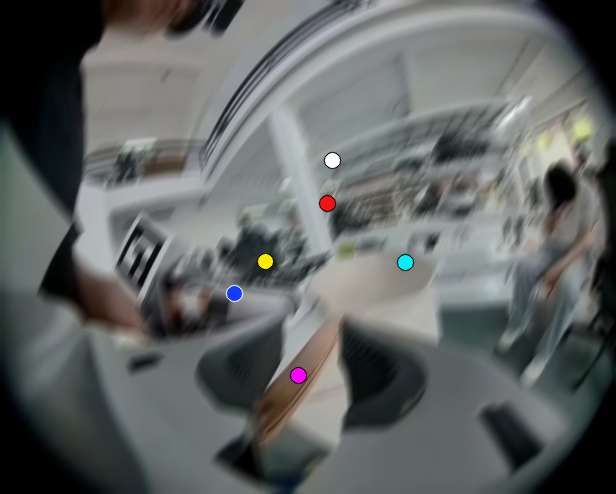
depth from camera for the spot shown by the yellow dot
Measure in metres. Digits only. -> 1.633
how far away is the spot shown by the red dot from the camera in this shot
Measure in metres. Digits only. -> 1.348
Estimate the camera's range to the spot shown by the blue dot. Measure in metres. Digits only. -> 0.110
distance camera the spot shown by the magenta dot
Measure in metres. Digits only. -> 0.104
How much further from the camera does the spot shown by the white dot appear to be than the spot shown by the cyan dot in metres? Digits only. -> 0.998
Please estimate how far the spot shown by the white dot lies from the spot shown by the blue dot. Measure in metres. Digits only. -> 1.587
